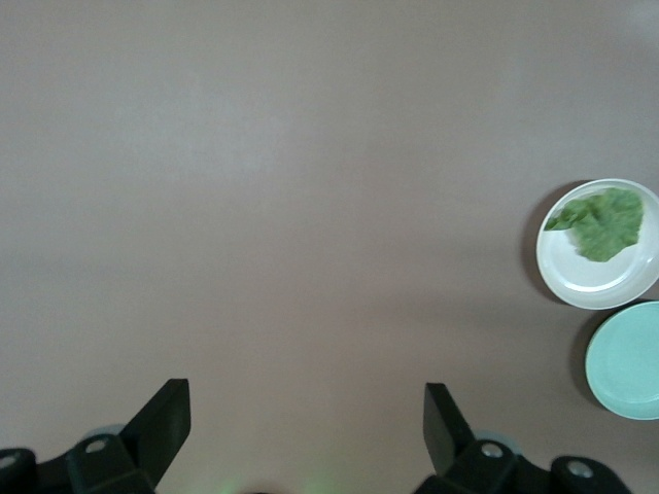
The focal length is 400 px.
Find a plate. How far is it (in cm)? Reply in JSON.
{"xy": [584, 283], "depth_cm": 61.6}
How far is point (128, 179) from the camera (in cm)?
61.6
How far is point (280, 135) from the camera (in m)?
0.599
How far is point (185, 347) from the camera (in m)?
0.660
